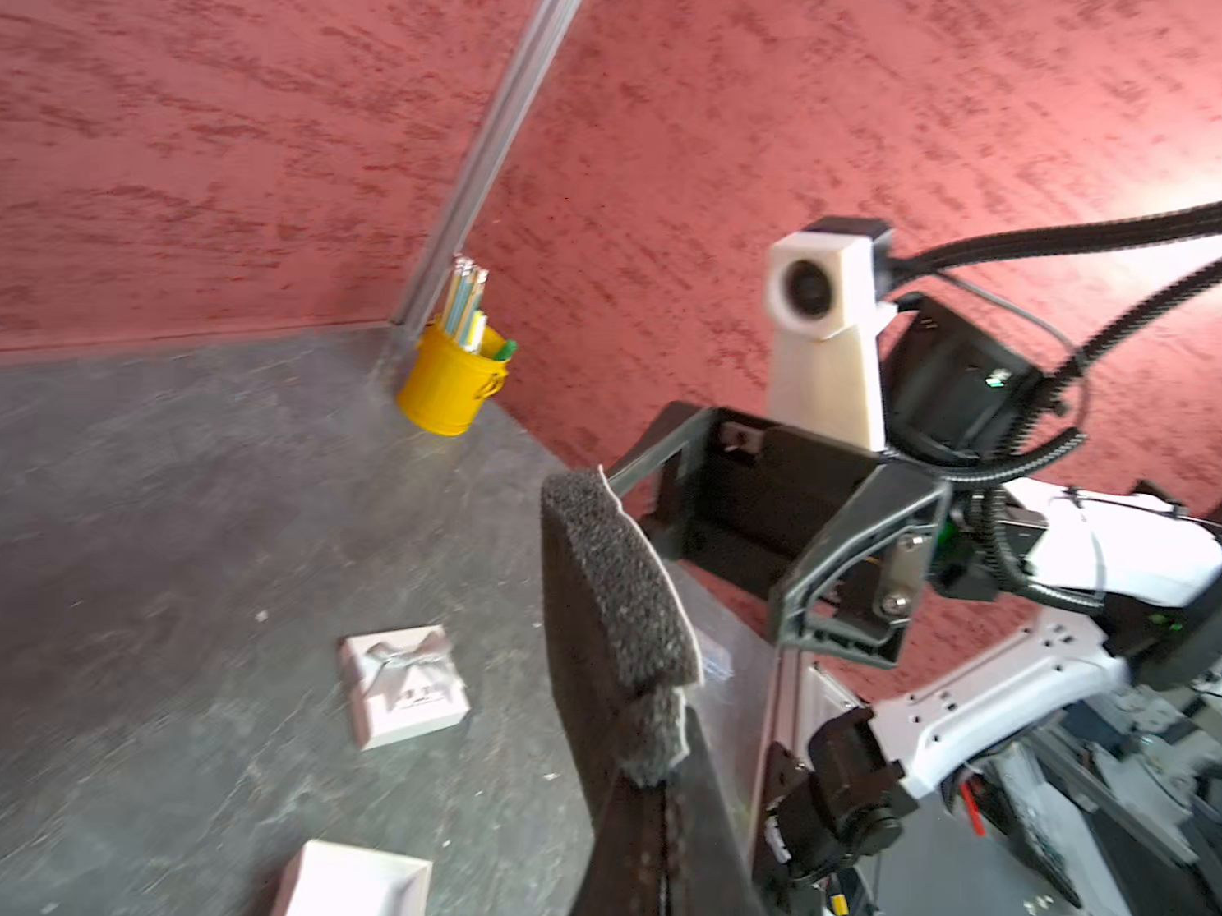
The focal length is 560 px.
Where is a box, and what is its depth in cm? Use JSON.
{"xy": [408, 688], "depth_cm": 41.0}
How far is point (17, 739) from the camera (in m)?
0.29
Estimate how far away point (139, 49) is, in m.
0.40
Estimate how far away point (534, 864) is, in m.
0.39
